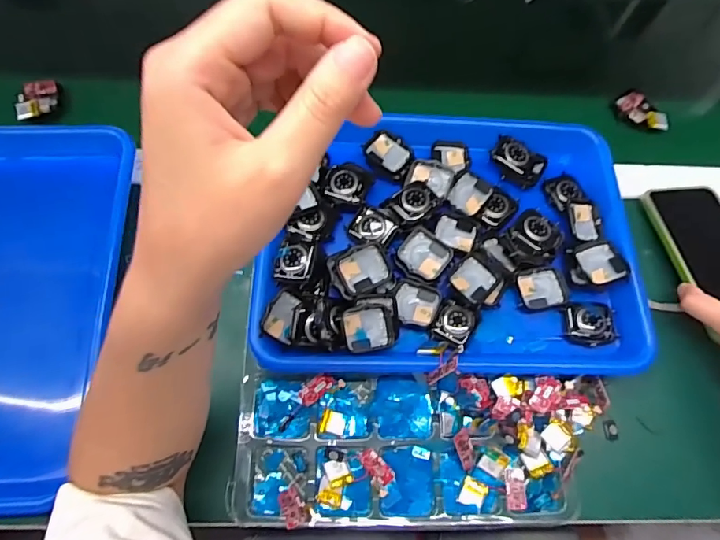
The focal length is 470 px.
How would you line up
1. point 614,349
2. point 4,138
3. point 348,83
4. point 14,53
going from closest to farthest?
point 348,83 < point 614,349 < point 4,138 < point 14,53

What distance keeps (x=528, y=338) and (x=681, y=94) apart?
789mm

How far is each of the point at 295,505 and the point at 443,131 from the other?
0.354 m

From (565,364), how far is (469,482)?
12.5 cm

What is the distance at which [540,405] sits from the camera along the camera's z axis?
37.2 cm

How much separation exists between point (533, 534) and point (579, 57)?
861 mm

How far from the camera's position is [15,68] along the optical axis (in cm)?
101.2

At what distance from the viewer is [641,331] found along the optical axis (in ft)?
1.273

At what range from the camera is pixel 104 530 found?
266mm

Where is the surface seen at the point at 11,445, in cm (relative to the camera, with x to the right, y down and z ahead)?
(-43.5, 22.0, 58.5)

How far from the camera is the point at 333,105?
0.507 ft

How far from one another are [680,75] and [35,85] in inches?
40.96

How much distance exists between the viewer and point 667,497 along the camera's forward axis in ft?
1.273

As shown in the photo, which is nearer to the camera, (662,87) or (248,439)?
(248,439)

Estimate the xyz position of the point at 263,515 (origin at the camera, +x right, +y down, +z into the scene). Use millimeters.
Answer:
(-73, 186, 355)

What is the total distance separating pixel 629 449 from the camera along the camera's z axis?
1.330 feet

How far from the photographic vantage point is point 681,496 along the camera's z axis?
386 millimetres

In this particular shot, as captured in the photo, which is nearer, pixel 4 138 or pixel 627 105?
pixel 627 105

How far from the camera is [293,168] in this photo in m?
0.157

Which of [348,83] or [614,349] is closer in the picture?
[348,83]

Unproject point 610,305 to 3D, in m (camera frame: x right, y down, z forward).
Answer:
(0.219, 0.031, 0.410)

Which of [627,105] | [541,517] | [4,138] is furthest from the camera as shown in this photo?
[4,138]

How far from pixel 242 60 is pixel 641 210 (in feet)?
1.456
